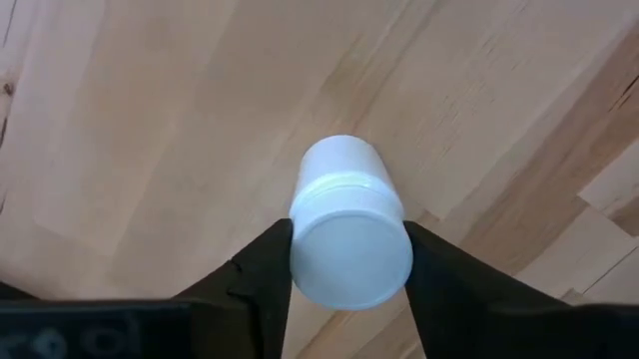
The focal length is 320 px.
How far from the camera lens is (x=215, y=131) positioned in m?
0.151

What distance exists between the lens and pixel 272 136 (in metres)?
0.152

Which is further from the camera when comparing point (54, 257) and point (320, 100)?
point (54, 257)

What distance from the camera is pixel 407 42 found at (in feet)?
0.442

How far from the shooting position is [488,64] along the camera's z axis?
0.450 feet

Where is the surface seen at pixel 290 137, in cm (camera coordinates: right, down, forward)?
(-1.5, -2.1, 15.2)

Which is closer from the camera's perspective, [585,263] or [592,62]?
[592,62]

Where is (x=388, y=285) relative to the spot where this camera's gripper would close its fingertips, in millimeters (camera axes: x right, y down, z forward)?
(10, 11, -14)

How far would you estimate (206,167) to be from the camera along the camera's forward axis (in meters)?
0.158

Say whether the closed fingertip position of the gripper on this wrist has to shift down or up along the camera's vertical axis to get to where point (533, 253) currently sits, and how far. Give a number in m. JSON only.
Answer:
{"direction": "down", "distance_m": 0.019}

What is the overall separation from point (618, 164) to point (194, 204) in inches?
8.22

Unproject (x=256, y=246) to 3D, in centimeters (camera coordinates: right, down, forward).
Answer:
(-1.7, 1.7, 8.3)

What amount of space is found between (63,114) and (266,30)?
0.104m

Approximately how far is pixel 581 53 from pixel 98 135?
220 mm

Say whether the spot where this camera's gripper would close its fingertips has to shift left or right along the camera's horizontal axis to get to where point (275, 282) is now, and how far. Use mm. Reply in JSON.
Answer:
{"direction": "left", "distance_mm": 21}

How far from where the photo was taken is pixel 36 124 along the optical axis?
152mm

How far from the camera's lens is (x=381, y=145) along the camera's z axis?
152 mm

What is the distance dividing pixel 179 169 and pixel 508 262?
0.180m

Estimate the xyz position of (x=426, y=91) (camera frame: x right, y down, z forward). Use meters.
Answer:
(0.046, -0.040, 0.142)

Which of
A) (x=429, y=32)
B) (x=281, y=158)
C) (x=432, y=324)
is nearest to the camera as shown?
(x=432, y=324)

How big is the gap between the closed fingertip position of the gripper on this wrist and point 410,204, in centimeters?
6.5

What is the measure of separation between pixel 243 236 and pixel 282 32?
0.337 ft

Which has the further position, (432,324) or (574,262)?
(574,262)

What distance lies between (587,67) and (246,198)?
0.165 metres

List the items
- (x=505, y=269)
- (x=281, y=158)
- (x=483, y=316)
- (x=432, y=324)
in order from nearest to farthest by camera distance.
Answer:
(x=483, y=316)
(x=432, y=324)
(x=281, y=158)
(x=505, y=269)

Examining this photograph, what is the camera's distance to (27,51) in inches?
5.49

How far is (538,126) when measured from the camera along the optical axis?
14.7cm
